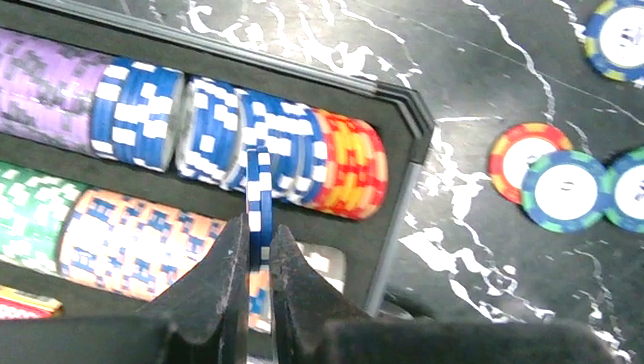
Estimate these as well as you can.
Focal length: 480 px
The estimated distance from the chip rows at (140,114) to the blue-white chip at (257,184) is 5.7 cm.
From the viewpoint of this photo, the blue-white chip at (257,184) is 13.5 cm away.
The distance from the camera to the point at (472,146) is 24.1 cm.
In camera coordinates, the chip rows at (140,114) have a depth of 16.1 cm.
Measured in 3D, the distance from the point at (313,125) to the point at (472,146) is 10.2 cm.
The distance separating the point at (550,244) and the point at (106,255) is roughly 21.1 cm.
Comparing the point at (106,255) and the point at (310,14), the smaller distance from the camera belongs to the point at (106,255).
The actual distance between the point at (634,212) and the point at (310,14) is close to 18.2 cm.
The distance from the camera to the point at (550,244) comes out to 25.3 cm.
